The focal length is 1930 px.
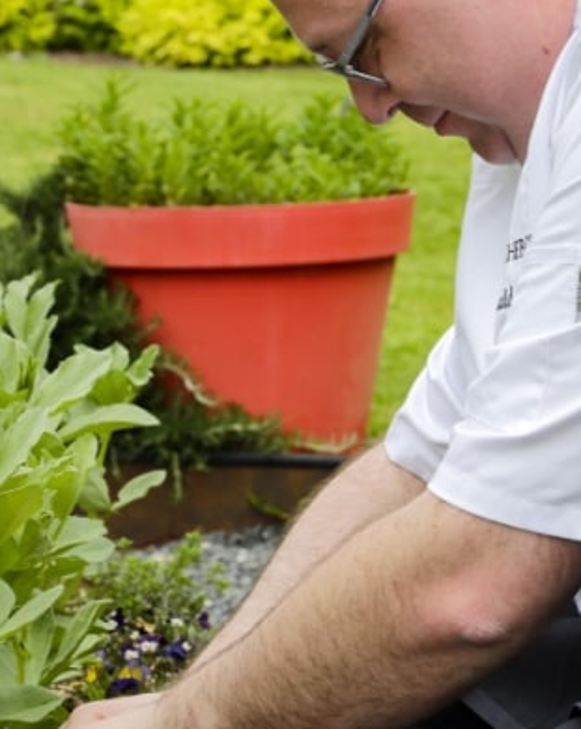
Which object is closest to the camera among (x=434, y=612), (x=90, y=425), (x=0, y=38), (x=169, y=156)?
(x=434, y=612)

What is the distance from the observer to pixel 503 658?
1417 mm

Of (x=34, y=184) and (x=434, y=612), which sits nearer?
(x=434, y=612)

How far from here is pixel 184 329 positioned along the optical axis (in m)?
3.71

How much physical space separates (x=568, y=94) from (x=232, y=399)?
2.34 m

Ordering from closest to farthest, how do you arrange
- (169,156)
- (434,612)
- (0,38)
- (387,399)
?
(434,612) < (169,156) < (387,399) < (0,38)

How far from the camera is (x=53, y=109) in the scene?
6157 mm

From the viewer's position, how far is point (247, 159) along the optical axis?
12.6 ft

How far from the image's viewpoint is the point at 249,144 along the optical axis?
3959mm

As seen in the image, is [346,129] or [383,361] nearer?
[346,129]

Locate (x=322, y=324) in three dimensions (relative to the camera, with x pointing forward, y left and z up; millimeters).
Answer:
(3810, -63, 79)

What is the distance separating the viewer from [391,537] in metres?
1.42

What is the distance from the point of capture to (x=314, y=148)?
12.9 ft

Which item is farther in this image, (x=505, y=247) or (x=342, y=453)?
(x=342, y=453)

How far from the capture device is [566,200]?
137 cm

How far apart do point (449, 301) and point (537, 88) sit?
3.68 metres

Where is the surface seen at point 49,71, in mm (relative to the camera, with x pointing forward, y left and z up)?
(6464, 812, 984)

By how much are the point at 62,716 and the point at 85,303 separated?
1813 millimetres

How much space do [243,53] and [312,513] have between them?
471 cm

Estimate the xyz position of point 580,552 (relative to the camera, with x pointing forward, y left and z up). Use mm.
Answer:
(1393, -207, -134)

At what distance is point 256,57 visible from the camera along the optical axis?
644 cm

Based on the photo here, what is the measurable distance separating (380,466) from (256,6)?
456 centimetres

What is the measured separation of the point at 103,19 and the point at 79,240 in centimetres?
320
